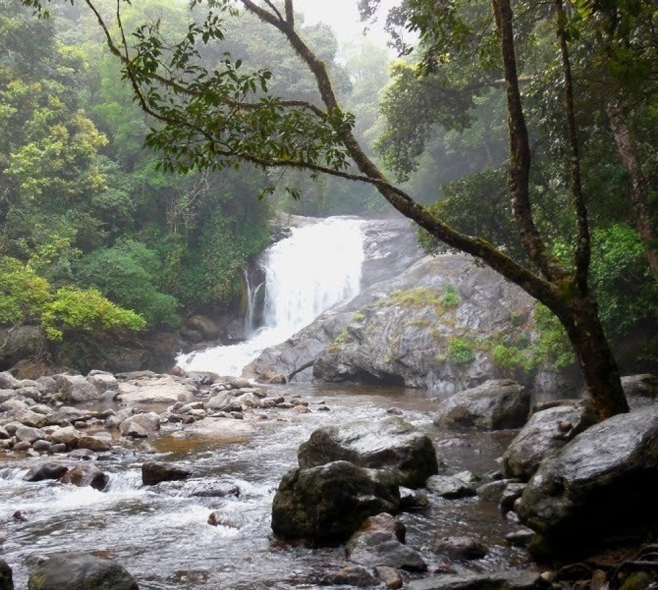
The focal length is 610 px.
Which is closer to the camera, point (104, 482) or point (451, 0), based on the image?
point (104, 482)

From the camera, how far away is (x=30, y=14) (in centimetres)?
2930

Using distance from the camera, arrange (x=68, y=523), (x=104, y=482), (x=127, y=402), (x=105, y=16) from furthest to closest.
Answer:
1. (x=105, y=16)
2. (x=127, y=402)
3. (x=104, y=482)
4. (x=68, y=523)

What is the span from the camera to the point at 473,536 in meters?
5.93

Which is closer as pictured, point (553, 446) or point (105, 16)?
point (553, 446)

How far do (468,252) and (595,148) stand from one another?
14.6 feet

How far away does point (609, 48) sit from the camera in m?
4.82

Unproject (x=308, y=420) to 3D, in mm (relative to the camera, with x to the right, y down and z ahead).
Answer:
(-472, 2824, 13773)

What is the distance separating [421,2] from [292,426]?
8.41 metres

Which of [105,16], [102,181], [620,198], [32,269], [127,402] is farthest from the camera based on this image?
[105,16]

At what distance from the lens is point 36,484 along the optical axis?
8.27 metres

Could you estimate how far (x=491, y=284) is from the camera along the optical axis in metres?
22.9

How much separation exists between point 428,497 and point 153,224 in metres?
24.8

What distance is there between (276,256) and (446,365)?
1303 centimetres

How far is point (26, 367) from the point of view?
2055cm

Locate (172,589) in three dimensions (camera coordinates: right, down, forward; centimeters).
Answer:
(-123, 232, 480)

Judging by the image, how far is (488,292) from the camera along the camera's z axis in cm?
2269

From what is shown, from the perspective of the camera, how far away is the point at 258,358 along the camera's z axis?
24.6 m

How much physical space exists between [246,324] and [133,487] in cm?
2117

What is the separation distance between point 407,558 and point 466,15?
44.3 feet

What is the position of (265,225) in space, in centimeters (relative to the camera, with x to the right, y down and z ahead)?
(-334, -365, 3212)

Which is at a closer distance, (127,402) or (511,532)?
(511,532)

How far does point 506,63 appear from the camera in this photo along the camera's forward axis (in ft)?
22.6
